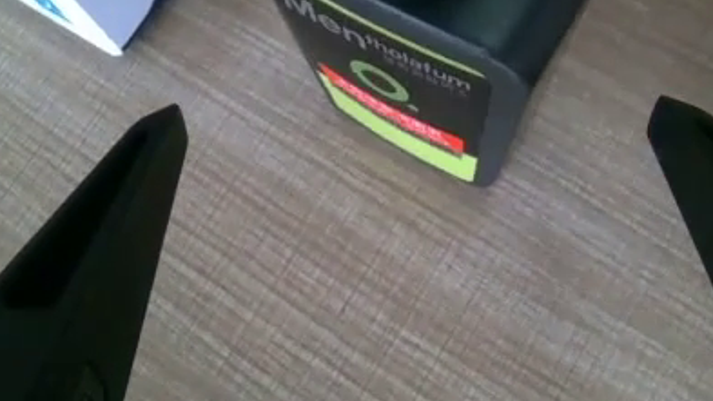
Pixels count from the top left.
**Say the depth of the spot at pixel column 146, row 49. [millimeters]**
The spot at pixel column 146, row 49 sits about 215 millimeters away.

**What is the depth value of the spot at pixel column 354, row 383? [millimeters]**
186 millimeters.

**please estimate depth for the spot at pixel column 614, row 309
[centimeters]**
Depth: 17.9 centimeters.

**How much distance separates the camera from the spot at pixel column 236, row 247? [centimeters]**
About 19.8 centimeters.

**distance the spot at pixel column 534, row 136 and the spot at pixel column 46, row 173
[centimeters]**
Approximately 16.9 centimeters.

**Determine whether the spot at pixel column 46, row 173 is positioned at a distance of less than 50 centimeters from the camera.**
yes

